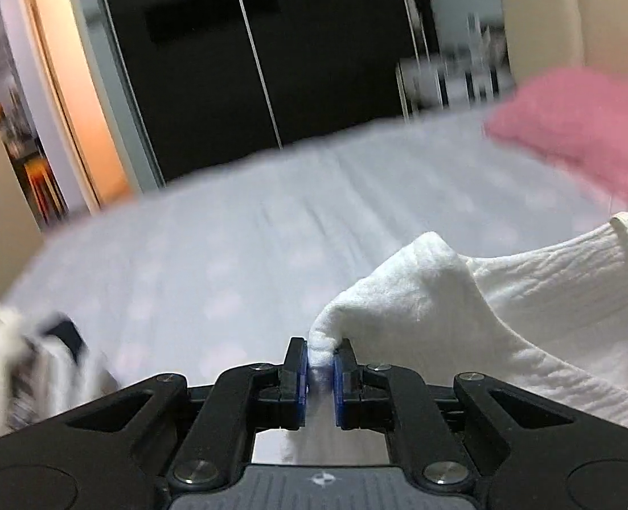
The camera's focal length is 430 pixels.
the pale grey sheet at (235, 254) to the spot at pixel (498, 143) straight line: 81 centimetres.
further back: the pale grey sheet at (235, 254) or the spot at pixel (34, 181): The spot at pixel (34, 181).
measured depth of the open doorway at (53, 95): 307 centimetres.
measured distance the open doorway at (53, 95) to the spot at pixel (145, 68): 172 centimetres.
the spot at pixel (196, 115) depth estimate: 230 centimetres.
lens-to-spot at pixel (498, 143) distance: 112 centimetres.
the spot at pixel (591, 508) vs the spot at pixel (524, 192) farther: The spot at pixel (524, 192).
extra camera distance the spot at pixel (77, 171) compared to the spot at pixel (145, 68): 130 centimetres.
